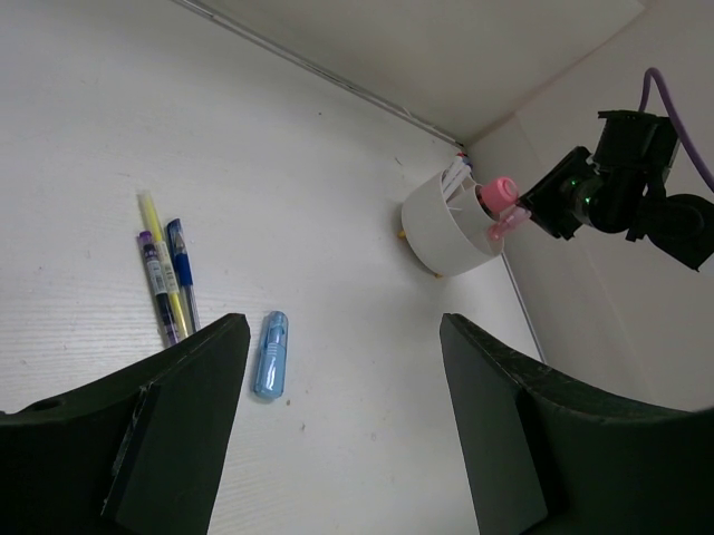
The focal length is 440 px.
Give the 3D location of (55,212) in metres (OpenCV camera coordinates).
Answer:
(-0.233, -0.047, 0.330)

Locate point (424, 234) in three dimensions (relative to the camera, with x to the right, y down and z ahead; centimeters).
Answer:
(9.0, -5.5, 60.9)

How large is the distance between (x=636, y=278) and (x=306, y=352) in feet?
2.088

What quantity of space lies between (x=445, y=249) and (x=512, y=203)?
109 millimetres

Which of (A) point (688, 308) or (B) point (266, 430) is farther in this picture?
(A) point (688, 308)

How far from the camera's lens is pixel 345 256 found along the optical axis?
542mm

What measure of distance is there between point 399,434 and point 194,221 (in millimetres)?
310

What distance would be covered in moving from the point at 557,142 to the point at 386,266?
530 mm

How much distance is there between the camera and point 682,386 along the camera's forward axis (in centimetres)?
70.8

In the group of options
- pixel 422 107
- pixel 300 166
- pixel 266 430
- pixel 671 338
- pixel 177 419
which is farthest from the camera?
pixel 422 107

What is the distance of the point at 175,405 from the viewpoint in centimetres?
9.1

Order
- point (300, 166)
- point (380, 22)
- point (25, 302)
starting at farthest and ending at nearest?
1. point (380, 22)
2. point (300, 166)
3. point (25, 302)

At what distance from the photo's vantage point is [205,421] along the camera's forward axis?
0.108m

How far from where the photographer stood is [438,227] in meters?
0.591

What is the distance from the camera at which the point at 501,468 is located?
87 mm

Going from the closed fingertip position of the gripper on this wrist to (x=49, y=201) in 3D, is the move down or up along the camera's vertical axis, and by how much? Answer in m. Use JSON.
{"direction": "up", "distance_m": 0.072}

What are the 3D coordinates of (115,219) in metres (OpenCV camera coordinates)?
(-0.204, -0.046, 0.360)

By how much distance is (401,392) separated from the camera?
0.509m

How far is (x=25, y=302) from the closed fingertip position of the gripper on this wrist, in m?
0.264

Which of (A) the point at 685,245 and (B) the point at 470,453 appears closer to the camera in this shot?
(B) the point at 470,453

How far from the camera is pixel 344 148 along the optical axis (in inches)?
25.24

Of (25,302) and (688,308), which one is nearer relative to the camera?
(25,302)

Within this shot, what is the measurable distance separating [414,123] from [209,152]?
508mm

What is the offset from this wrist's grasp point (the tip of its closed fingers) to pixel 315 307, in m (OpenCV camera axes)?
(-0.043, 0.020, 0.323)

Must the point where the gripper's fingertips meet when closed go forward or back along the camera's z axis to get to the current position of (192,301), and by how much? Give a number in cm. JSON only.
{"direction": "forward", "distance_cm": 22.2}

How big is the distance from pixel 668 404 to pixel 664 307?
161 millimetres

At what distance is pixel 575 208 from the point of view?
481 mm
